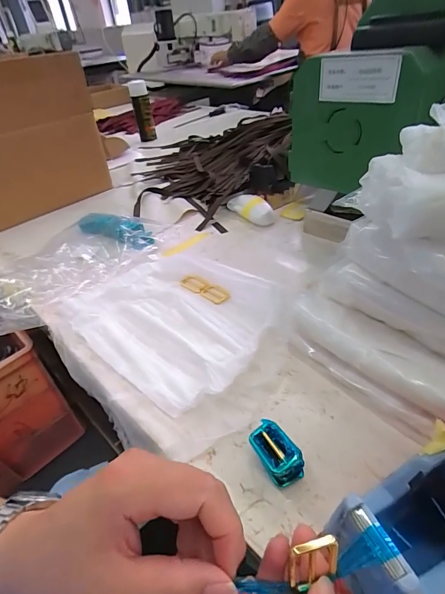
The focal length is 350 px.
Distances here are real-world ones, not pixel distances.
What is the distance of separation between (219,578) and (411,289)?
0.901 ft

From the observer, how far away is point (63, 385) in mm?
1123

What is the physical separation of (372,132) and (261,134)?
676 mm

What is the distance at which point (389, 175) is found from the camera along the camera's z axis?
10.87 inches

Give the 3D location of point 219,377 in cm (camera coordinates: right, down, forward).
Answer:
(-0.4, 9.5, 41.1)

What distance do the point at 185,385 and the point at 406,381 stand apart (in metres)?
0.236

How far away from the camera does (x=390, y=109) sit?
0.354 meters

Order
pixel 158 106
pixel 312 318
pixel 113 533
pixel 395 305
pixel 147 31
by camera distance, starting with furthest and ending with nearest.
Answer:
pixel 147 31 > pixel 158 106 > pixel 312 318 > pixel 395 305 > pixel 113 533

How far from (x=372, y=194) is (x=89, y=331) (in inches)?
15.81

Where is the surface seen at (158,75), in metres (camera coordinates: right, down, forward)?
(-0.396, -1.375, 2.156)

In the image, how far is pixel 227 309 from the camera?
0.530 meters

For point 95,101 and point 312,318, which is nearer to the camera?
point 312,318

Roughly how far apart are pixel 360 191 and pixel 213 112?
4.859 ft

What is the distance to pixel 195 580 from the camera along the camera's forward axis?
0.191 metres

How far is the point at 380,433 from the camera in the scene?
363 mm

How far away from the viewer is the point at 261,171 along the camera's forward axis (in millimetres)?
754

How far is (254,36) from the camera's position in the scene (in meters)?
1.607

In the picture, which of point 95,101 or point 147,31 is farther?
point 147,31

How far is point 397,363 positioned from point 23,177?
840 mm

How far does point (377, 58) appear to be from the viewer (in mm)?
340

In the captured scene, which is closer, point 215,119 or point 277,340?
point 277,340

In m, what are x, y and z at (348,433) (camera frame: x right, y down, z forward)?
(0.132, 0.143, 0.366)

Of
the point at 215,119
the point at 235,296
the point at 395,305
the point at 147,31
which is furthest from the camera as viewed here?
the point at 147,31
